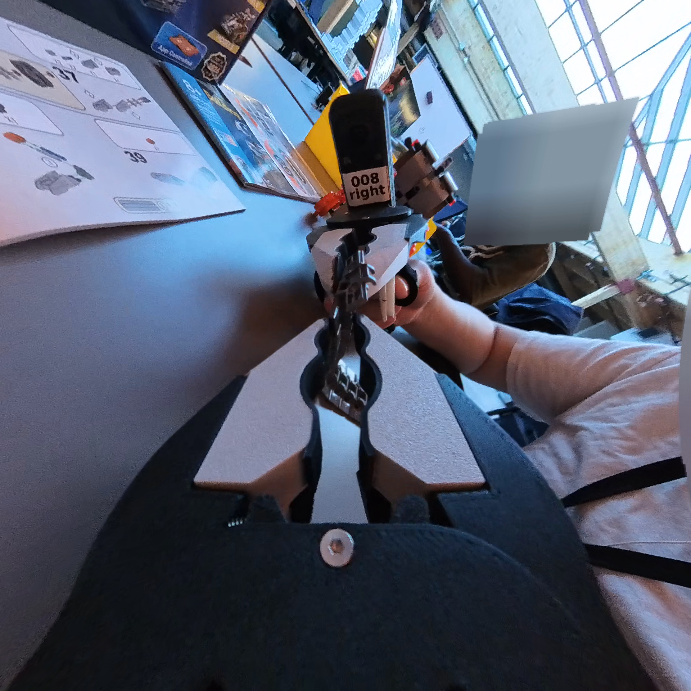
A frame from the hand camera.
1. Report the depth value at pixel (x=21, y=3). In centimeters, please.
16.8
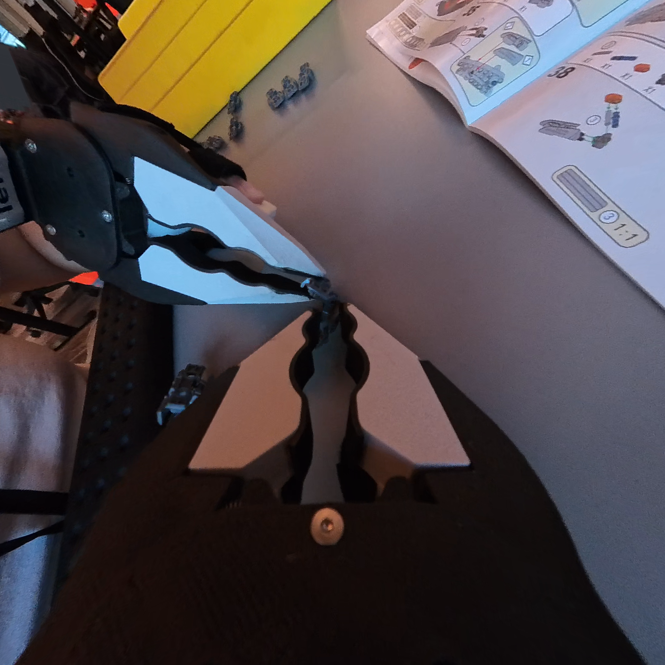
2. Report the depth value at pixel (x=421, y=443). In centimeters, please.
6.9
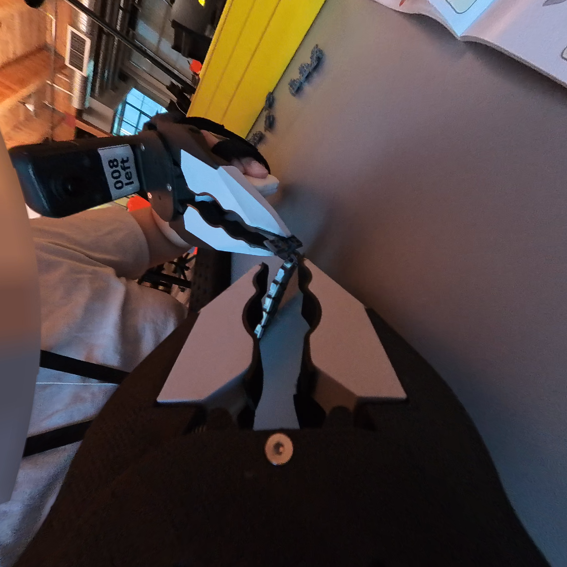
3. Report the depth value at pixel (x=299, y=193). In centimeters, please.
22.7
